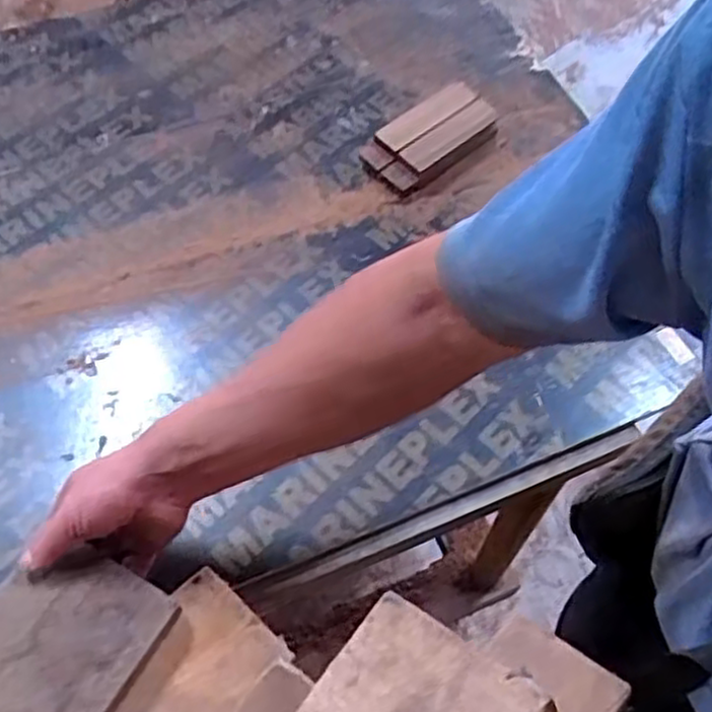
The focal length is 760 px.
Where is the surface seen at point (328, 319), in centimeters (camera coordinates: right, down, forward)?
(-1.7, -2.2, 47.3)

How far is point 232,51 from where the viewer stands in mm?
922

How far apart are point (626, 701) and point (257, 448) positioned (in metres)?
0.29

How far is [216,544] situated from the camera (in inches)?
24.49

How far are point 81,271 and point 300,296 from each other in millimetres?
222

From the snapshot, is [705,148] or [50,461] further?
[50,461]

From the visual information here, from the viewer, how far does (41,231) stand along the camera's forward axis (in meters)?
0.79

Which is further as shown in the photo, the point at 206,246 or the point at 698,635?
the point at 206,246

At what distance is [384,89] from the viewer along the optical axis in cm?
89.0

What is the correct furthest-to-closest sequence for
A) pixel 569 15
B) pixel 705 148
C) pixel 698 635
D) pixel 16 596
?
1. pixel 569 15
2. pixel 16 596
3. pixel 698 635
4. pixel 705 148

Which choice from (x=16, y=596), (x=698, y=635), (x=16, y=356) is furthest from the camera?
(x=16, y=356)

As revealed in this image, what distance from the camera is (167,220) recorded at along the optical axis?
0.79 m

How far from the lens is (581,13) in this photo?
2.07 metres

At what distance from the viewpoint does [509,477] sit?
66.3 cm

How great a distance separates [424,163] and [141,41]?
1.298 ft

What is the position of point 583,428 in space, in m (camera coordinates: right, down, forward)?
(0.205, 0.065, 0.685)

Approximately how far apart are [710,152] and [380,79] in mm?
675

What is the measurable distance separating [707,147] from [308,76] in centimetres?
69.3

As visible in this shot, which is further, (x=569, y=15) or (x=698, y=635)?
(x=569, y=15)

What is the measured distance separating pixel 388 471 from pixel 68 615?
27.5 cm

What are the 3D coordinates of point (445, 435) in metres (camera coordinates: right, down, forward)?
(0.080, 0.071, 0.677)

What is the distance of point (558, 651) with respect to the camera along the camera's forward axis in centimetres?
52.4

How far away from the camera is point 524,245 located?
370mm
